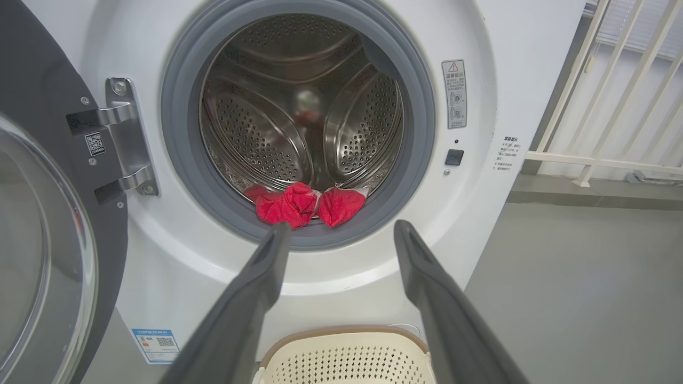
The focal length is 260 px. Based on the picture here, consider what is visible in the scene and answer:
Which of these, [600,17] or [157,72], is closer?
[157,72]

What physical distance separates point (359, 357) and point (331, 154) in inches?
17.87

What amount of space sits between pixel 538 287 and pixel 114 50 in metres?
1.061

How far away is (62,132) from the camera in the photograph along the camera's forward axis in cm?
20.0

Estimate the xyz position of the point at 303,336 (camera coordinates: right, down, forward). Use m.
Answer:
(-0.064, 0.252, 0.431)

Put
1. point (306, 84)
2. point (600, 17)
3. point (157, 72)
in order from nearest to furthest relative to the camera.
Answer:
point (157, 72), point (306, 84), point (600, 17)

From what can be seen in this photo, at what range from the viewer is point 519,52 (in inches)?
10.87

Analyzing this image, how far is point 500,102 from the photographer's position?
30.0 centimetres

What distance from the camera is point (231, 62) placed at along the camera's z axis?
54.6 centimetres

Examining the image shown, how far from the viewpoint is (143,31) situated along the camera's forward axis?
0.785 feet

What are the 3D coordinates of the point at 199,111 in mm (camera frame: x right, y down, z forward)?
(-172, -91, 309)

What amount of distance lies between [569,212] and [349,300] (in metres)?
1.307

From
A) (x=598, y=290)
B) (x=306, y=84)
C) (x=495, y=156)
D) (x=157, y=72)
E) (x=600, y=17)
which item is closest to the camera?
(x=157, y=72)

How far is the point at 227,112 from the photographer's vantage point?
612 mm

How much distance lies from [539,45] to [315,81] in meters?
0.428

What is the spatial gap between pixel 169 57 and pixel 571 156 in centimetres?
177.4

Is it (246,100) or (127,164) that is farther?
(246,100)

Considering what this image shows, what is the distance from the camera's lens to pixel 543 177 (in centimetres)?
146.1

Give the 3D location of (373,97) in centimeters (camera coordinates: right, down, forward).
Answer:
(7.3, -20.4, 59.6)

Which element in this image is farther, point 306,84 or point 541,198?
point 541,198

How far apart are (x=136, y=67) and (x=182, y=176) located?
0.412 ft

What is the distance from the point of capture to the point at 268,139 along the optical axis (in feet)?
2.159

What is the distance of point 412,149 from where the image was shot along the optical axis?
1.106ft
